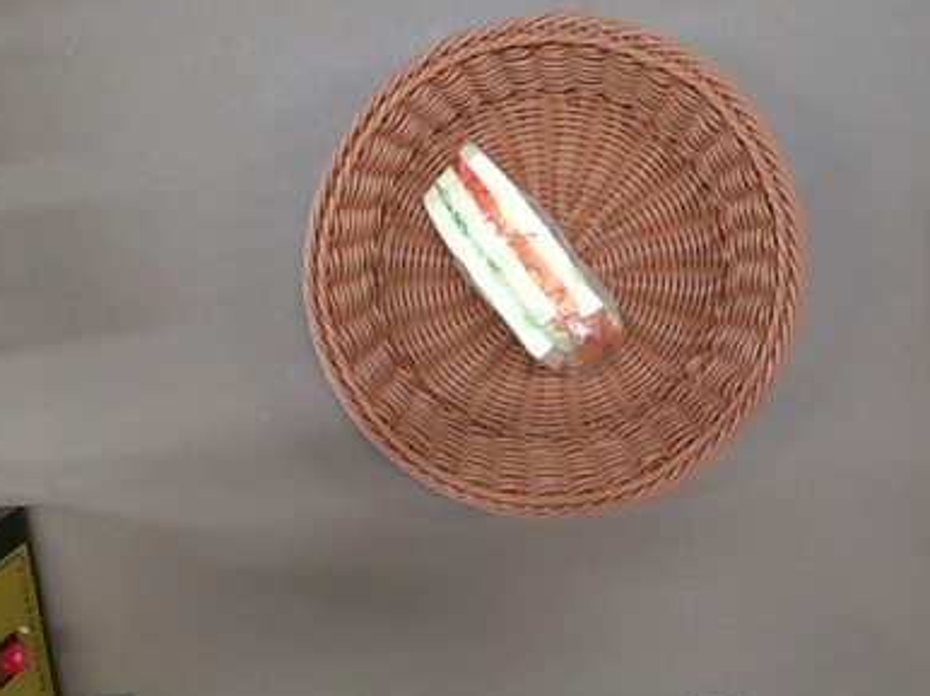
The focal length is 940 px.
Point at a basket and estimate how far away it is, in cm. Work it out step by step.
Pixel: (680, 437)
Endpoints: (552, 13), (552, 514)
Span in the image = 514 - 13 = 501 px
Real span ≈ 29.0 cm
Distance from the camera = focal length * real span / span in the image = 940 * 29.0 / 501 = 54.4 cm
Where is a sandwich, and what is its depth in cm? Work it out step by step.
Pixel: (524, 263)
Endpoints: (478, 293), (557, 233)
Span in the image = sqrt((557 - 478)^2 + (293 - 233)^2) = 99 px
Real span ≈ 5.3 cm
Distance from the camera = focal length * real span / span in the image = 940 * 5.3 / 99 = 50.3 cm
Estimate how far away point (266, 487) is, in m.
0.633
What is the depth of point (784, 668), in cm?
66.4
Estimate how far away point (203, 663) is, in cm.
66.1
